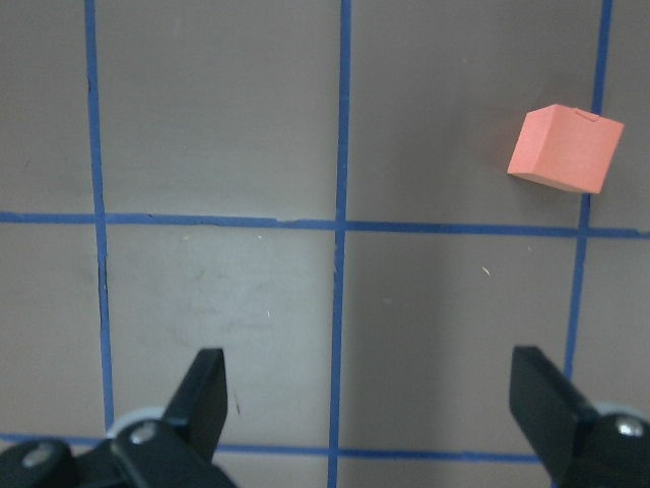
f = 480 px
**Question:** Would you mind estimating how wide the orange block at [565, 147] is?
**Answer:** about 8.1 centimeters

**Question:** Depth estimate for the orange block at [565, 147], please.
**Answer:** about 40.3 centimeters

